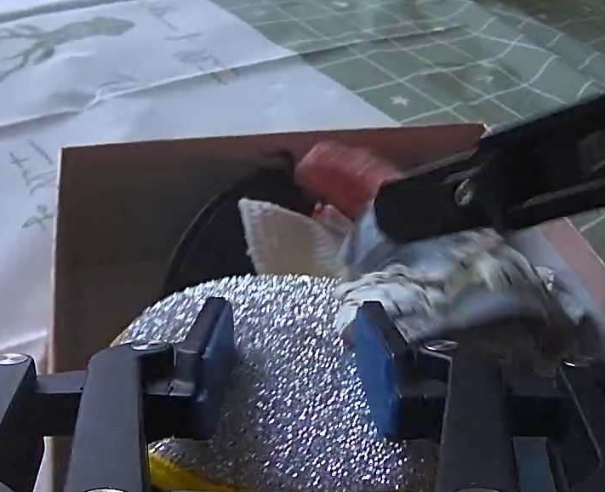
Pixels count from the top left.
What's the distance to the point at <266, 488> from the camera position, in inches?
4.5 inches
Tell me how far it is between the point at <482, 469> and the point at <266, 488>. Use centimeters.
5.4 centimeters
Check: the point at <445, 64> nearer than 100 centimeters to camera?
yes
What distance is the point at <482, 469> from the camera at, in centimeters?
7.2 centimeters
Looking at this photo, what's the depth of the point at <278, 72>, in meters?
0.456 meters
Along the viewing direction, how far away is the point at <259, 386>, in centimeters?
13.1 centimeters
